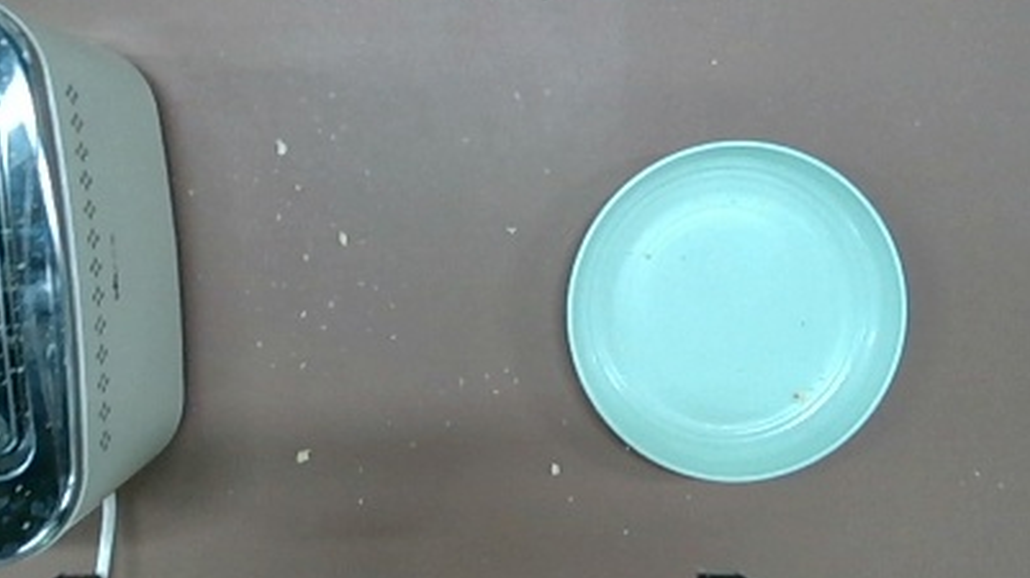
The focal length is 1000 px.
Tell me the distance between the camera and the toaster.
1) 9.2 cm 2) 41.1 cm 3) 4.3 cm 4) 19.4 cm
2)

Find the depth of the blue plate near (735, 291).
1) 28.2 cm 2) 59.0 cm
2)

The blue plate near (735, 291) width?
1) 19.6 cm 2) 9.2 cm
1)

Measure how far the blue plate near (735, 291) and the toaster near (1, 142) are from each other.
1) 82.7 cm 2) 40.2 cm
2)

